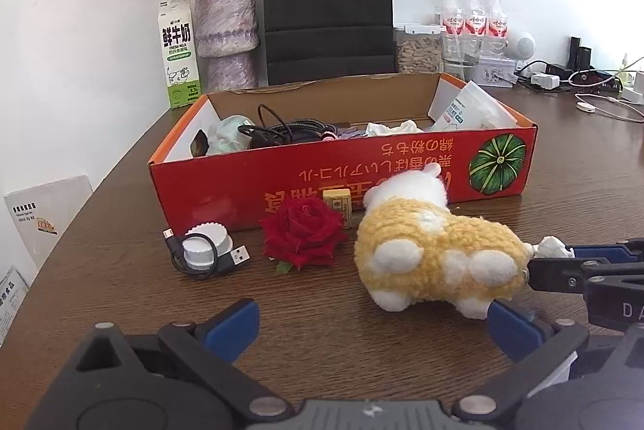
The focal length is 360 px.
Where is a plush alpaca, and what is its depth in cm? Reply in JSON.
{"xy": [415, 252], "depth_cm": 18.7}
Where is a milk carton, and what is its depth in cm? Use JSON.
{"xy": [175, 18], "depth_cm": 56.1}
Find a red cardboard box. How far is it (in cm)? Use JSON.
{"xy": [228, 189], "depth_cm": 25.7}
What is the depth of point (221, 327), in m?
0.104
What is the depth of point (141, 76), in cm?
68.0
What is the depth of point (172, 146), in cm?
27.6
